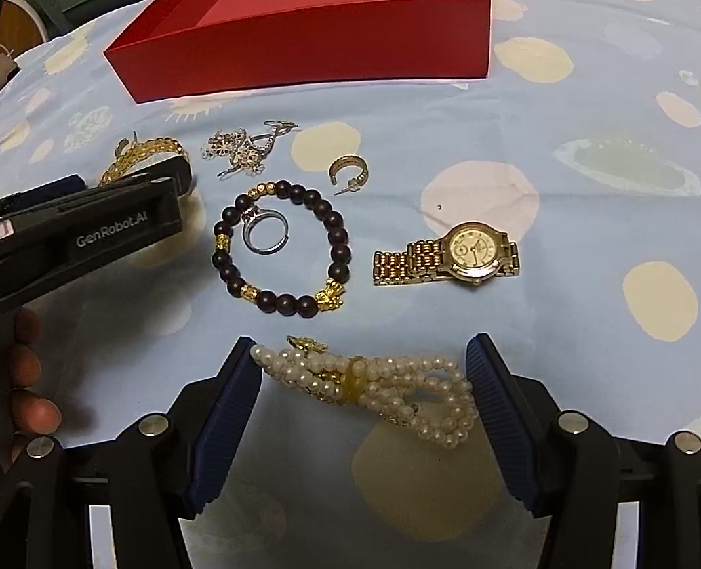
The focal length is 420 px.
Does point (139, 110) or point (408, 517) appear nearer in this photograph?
point (408, 517)

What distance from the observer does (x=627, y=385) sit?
0.385 feet

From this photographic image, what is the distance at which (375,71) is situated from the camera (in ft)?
0.664

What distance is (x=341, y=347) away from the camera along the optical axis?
0.147m

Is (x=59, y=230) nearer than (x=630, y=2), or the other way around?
(x=59, y=230)

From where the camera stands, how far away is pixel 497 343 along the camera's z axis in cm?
13.5

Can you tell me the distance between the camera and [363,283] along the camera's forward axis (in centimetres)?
15.6

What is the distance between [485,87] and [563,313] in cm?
12.7

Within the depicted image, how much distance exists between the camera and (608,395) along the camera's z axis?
11.8cm

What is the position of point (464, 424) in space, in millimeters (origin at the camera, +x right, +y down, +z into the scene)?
(33, 43, 117)

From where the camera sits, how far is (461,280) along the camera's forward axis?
5.53 inches

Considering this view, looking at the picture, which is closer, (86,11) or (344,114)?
(344,114)

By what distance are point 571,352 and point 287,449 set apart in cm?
10.1

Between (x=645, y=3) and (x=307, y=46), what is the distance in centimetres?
27.2

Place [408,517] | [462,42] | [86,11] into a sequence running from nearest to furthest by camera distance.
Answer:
[408,517] → [462,42] → [86,11]

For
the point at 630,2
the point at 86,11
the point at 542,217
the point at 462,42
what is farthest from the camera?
the point at 86,11

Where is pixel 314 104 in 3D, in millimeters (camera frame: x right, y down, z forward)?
(-19, -95, 207)

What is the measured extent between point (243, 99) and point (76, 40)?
36.5 centimetres

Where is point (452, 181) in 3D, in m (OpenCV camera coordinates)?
(0.043, -0.043, 0.169)

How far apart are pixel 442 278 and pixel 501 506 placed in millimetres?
83

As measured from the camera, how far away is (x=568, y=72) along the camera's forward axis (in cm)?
18.7

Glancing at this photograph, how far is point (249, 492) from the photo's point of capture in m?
0.128

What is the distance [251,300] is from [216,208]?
0.184 feet
